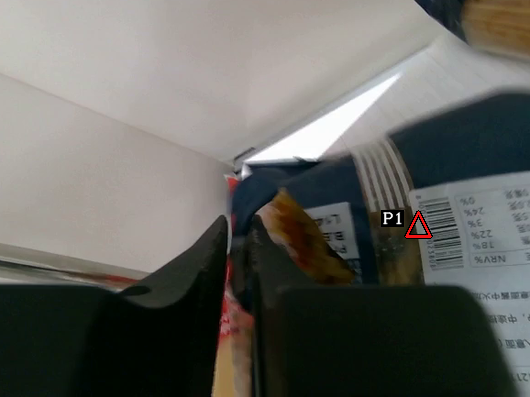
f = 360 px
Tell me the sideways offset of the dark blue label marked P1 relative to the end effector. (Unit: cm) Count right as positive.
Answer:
+6.3
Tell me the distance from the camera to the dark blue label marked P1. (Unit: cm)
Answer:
12.3
